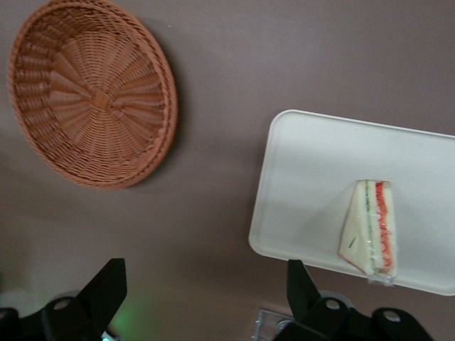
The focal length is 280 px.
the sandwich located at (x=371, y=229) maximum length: 151 millimetres
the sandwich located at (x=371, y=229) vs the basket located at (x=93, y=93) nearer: the sandwich
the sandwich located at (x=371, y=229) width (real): 83 millimetres
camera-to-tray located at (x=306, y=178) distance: 460 millimetres
